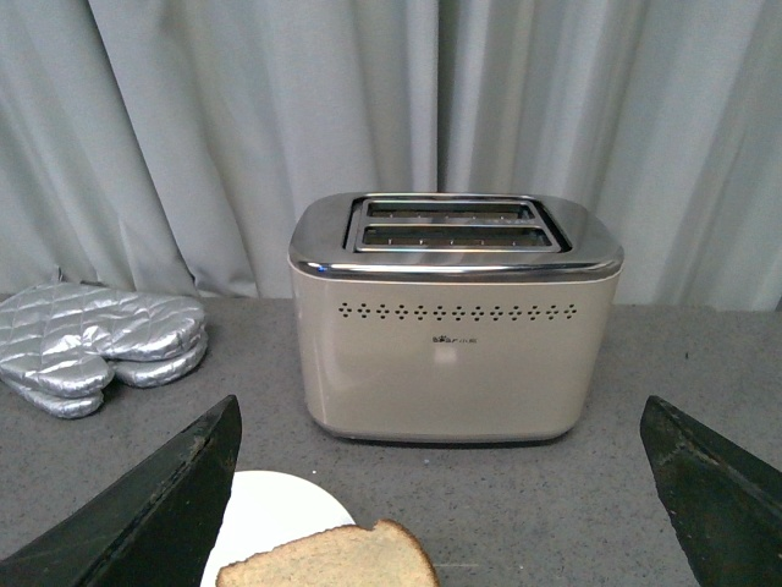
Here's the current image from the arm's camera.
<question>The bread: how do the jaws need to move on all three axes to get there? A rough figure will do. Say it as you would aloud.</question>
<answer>thirteen millimetres left, two hundred thirty millimetres down and one hundred twelve millimetres forward</answer>
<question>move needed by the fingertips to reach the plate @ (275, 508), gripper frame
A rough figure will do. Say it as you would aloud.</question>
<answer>ninety-eight millimetres left, two hundred fifty-six millimetres down and one hundred sixty-six millimetres forward</answer>
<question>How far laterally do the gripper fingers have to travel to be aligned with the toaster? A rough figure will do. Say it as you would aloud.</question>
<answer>thirty-five millimetres right</answer>
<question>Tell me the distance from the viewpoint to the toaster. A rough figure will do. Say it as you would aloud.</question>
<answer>three hundred forty-six millimetres</answer>
